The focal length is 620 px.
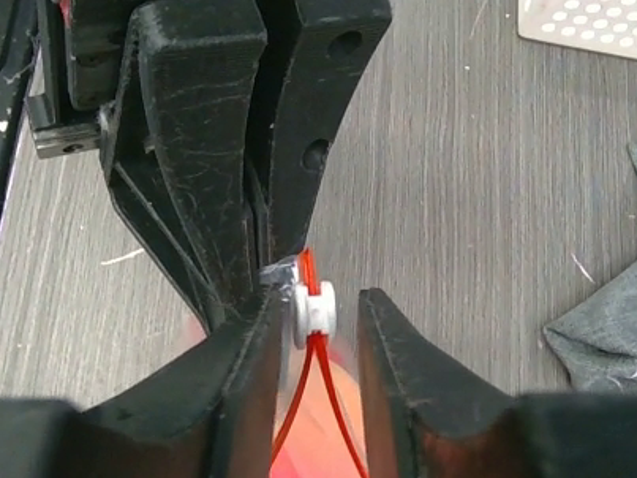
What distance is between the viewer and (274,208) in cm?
15.3

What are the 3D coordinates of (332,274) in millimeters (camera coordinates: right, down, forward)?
(9, 22, 392)

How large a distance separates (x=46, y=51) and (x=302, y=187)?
67 mm

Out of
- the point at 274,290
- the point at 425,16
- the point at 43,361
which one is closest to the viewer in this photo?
the point at 274,290

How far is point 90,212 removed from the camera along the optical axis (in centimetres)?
38.0

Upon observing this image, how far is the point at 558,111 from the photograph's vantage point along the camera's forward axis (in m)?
0.44

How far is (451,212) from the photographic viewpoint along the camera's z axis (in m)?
0.41

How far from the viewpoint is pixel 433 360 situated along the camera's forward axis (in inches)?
3.84

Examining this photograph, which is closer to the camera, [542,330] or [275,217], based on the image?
[275,217]

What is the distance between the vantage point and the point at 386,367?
3.77 inches

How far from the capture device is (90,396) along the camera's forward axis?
35.9cm

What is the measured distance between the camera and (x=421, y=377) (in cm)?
9.0

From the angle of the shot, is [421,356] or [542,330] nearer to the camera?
[421,356]

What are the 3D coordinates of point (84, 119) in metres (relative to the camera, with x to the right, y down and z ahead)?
(-0.067, -0.034, 0.177)

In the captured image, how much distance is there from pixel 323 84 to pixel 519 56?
357 mm

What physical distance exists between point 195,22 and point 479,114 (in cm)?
35.1

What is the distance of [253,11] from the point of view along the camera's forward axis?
0.370 feet

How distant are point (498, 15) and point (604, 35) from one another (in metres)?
0.07

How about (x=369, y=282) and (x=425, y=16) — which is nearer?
(x=369, y=282)

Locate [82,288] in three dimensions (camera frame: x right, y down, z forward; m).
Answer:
(-0.140, 0.029, 0.370)

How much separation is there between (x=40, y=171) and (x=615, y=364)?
1.205 feet

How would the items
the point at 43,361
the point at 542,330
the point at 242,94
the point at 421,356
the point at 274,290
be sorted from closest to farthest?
the point at 421,356, the point at 242,94, the point at 274,290, the point at 43,361, the point at 542,330

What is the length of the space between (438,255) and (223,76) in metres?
0.31
